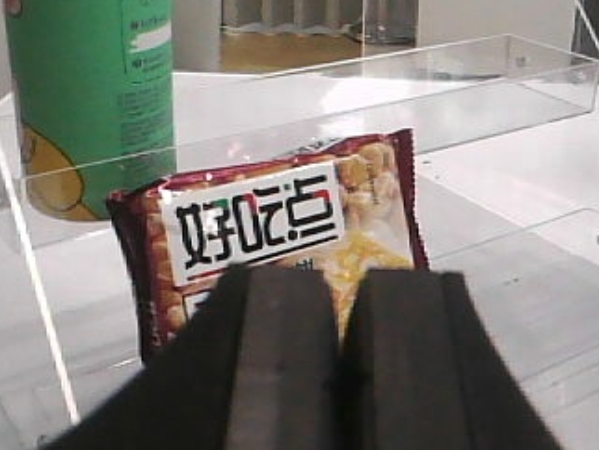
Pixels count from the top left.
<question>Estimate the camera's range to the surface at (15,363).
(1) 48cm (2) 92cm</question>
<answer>(1) 48cm</answer>
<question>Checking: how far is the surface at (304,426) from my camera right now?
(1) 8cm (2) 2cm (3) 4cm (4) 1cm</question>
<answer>(1) 8cm</answer>
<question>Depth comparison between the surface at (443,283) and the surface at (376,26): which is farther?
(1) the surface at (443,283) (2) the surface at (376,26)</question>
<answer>(2) the surface at (376,26)</answer>
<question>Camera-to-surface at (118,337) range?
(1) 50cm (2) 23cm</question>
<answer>(1) 50cm</answer>
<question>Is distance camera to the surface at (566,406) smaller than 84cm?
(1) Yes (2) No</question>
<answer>(1) Yes</answer>
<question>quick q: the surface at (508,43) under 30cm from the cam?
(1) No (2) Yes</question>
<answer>(1) No</answer>
